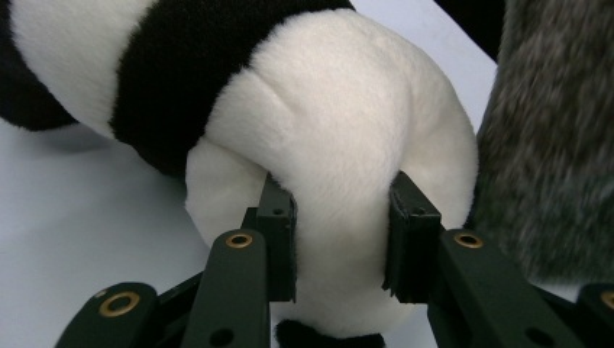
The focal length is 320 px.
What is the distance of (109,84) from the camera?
0.109 meters

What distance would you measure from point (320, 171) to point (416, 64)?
7.0 centimetres

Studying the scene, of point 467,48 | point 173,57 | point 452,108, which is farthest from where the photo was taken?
point 467,48

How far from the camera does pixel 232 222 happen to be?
9.8 cm

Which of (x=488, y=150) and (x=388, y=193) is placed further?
(x=488, y=150)

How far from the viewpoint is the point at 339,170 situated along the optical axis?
3.23 inches

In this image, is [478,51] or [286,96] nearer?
[286,96]

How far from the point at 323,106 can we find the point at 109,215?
0.134 m

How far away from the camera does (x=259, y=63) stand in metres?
0.086

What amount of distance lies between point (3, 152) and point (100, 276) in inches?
3.11

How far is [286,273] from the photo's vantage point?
7.6 centimetres

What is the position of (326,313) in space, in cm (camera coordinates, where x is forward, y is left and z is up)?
(9.1, -0.6, -4.0)

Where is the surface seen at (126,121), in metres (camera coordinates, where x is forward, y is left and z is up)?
(0.117, 0.067, 0.020)

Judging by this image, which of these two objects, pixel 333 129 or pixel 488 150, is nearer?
pixel 333 129

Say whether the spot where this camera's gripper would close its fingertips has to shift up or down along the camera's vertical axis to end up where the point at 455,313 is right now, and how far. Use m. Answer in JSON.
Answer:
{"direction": "down", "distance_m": 0.023}

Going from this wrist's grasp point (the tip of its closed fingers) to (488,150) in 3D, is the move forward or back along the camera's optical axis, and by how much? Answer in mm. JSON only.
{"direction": "forward", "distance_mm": 27}

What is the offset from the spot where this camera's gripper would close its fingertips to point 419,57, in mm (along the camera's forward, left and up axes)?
(12, -35, 54)

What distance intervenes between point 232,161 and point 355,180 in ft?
0.120

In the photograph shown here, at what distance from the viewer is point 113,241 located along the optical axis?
0.500ft

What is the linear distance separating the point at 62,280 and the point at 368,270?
5.36 inches

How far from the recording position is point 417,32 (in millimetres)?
386

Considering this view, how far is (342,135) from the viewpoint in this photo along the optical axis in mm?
82

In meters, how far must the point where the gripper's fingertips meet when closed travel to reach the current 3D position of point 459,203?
0.058

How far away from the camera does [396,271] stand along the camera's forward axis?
0.258 feet

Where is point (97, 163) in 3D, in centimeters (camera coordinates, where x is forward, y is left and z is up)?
(16.8, 11.2, 0.6)

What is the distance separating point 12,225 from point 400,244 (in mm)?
168

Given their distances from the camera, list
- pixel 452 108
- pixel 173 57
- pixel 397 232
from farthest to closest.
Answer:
1. pixel 452 108
2. pixel 173 57
3. pixel 397 232
